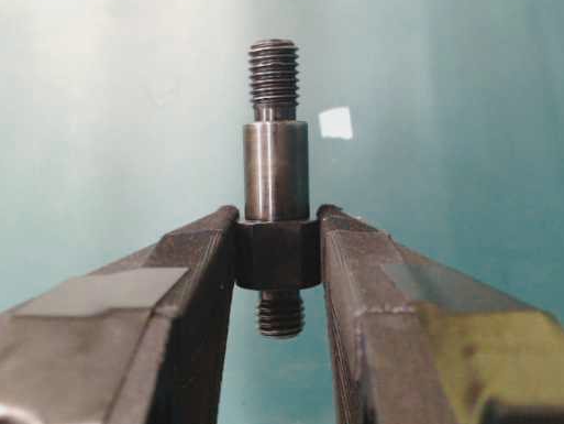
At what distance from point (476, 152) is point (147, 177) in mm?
124

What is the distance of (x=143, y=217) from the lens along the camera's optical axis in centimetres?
26.8

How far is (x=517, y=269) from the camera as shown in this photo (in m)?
0.253

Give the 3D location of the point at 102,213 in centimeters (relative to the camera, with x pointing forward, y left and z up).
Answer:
(26.9, 6.7, 0.0)

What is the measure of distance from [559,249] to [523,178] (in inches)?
1.12

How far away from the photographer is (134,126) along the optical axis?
0.280m

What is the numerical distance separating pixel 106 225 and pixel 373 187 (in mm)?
100

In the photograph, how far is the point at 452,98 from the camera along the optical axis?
269mm

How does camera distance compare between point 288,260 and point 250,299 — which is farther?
point 250,299

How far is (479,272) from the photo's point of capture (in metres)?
0.254

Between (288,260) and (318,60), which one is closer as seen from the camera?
(288,260)

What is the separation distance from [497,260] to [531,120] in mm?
55

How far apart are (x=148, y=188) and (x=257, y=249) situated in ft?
0.419

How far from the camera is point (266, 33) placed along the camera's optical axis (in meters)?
0.284

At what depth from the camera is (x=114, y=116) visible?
0.282m

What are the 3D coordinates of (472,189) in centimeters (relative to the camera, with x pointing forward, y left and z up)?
(26.2, -7.0, 0.8)

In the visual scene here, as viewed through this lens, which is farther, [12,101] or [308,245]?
[12,101]

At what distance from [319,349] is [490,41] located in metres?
0.133

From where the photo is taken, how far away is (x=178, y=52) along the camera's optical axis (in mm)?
288

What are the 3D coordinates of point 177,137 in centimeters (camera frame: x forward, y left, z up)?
(27.8, 4.1, 2.9)

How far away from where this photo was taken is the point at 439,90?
0.270 meters
